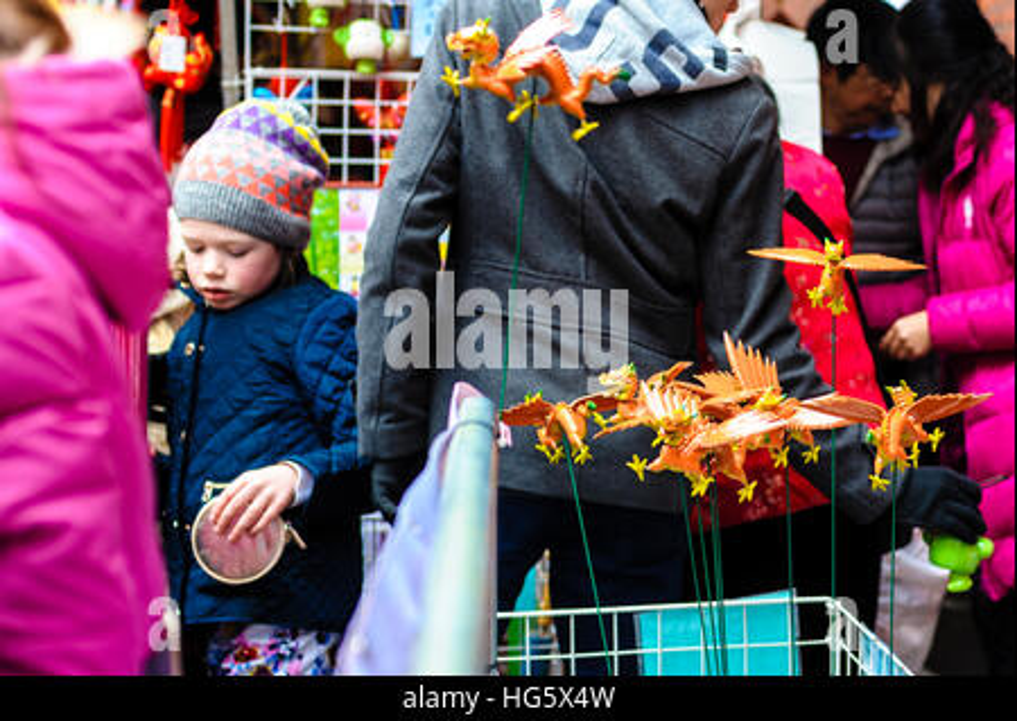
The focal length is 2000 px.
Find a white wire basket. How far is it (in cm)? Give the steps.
Position in the image: (701, 638)
Opposite edges: (498, 652), (882, 643)
Apparent size = sqrt((882 - 498)**2 + (652 - 643)**2) = 384 px
Actual size ~ 48.3 cm
Distance = focal length * actual size / apparent size = 2000 * 48.3 / 384 = 251.6 cm
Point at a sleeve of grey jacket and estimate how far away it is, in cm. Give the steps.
Position in the image: (767, 306)
Opposite edges: (744, 125), (848, 514)
Apparent size = sqrt((848 - 744)**2 + (514 - 125)**2) = 403 px
Actual size ~ 50.0 cm
Distance = focal length * actual size / apparent size = 2000 * 50.0 / 403 = 248.1 cm
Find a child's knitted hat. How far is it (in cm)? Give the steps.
Position in the image: (254, 172)
Opposite edges: (177, 213), (317, 141)
Apparent size = sqrt((317 - 177)**2 + (213 - 141)**2) = 157 px
Actual size ~ 21.7 cm
Distance = focal length * actual size / apparent size = 2000 * 21.7 / 157 = 276.4 cm
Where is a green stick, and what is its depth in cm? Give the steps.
Position in the image: (586, 554)
Opposite edges: (566, 437), (609, 674)
Apparent size = sqrt((609 - 566)**2 + (674 - 437)**2) = 241 px
Actual size ~ 25.4 cm
Distance = focal length * actual size / apparent size = 2000 * 25.4 / 241 = 210.8 cm
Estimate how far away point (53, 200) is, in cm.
157.6
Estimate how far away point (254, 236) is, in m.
2.722
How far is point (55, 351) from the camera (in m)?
1.560
